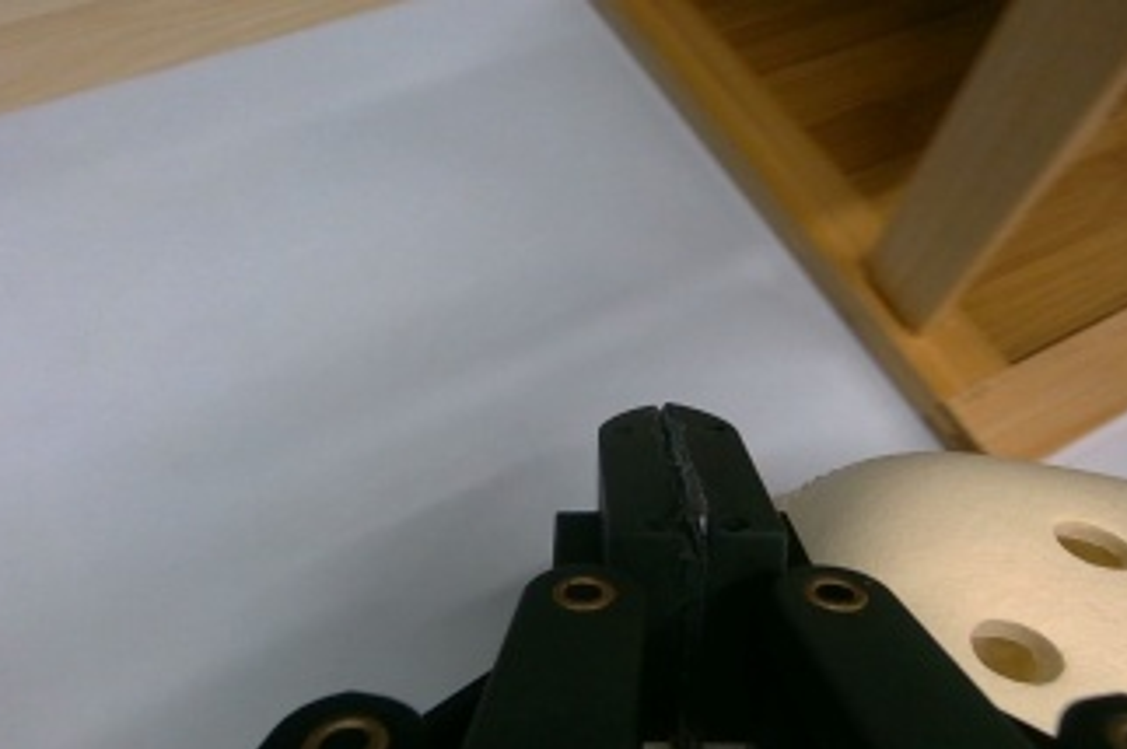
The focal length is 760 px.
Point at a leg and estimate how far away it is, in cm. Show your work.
Position in the image: (1009, 159)
Endpoints: (963, 89), (1064, 170)
Apparent span = sqrt((1064 - 963)^2 + (170 - 89)^2) = 129 px
Real span: about 2.2 cm
Distance = focal length * real span / apparent span = 760 * 2.2 / 129 = 13.0 cm
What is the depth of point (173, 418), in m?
0.160
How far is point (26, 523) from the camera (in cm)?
14.9
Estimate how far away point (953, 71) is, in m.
0.214
